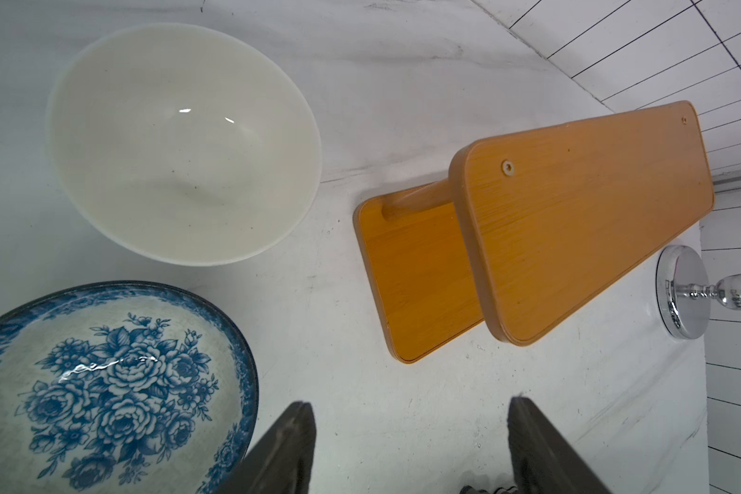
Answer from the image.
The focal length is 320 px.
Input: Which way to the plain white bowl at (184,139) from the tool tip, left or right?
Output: left
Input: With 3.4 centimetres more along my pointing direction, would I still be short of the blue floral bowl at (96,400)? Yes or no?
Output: yes
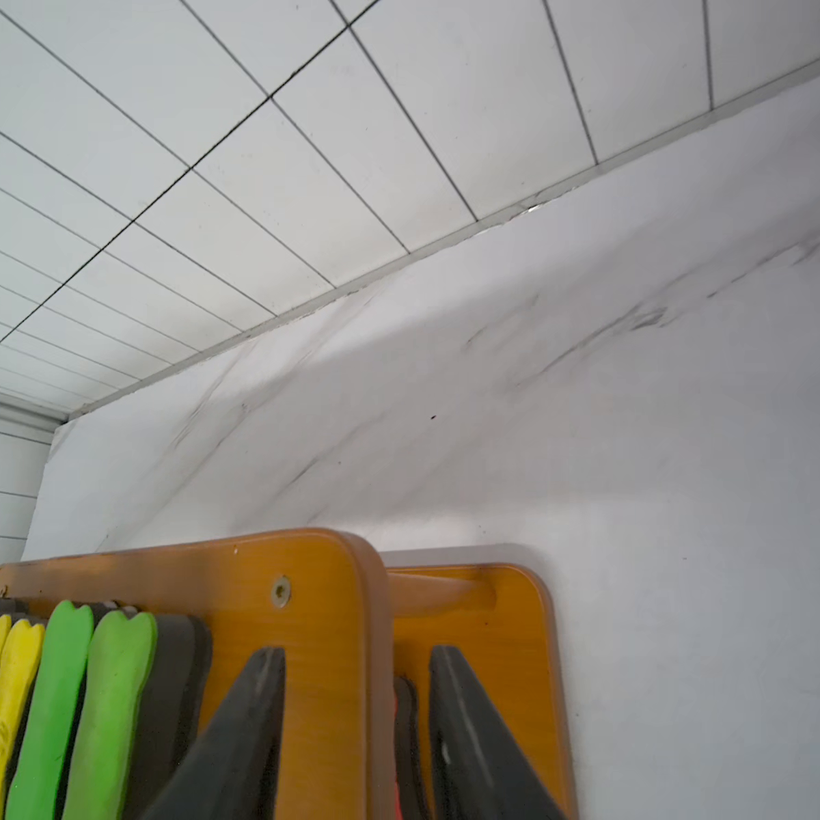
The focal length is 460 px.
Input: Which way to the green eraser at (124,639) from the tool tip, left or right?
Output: left
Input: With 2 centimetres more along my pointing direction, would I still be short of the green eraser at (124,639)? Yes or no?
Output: yes
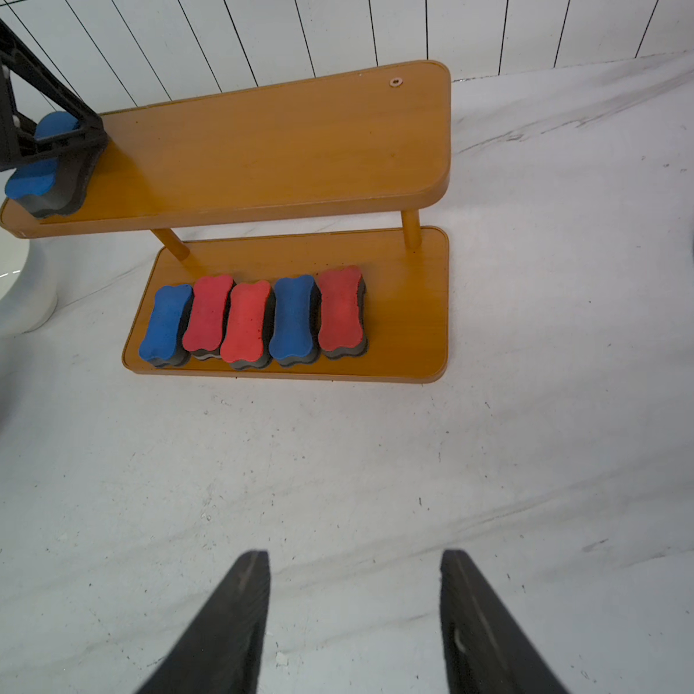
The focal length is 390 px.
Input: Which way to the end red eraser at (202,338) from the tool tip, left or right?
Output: left
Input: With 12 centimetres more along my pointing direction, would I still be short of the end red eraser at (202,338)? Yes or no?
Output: yes
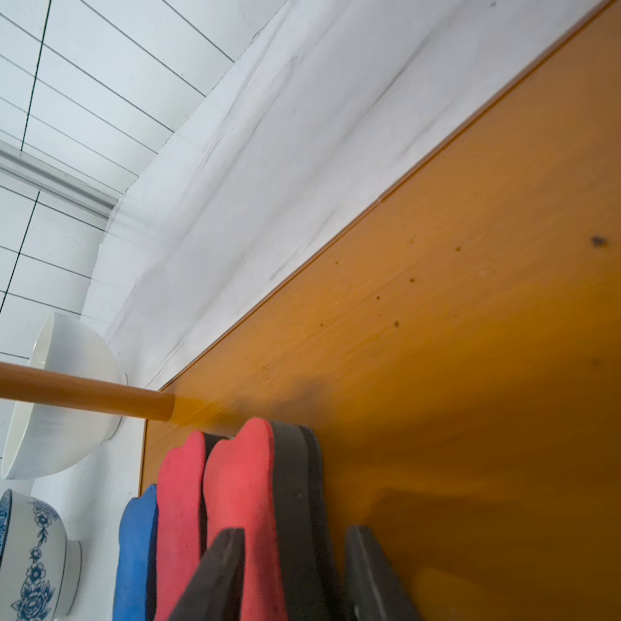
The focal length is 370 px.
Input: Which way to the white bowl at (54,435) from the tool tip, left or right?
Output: left
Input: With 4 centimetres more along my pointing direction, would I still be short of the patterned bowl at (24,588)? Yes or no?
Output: yes
